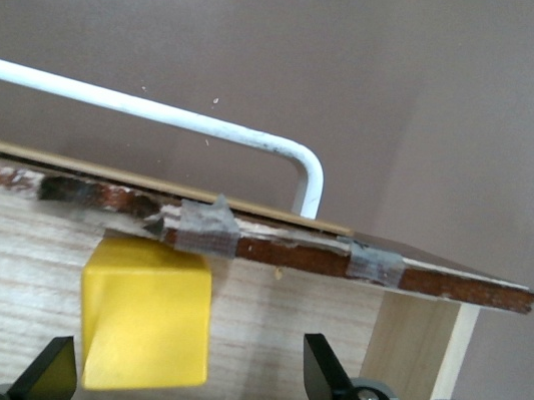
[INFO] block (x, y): column 148, row 314
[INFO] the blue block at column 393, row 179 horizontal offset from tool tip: not in frame
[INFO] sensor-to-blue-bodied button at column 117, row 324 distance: not in frame
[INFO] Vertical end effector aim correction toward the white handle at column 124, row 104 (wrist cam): up
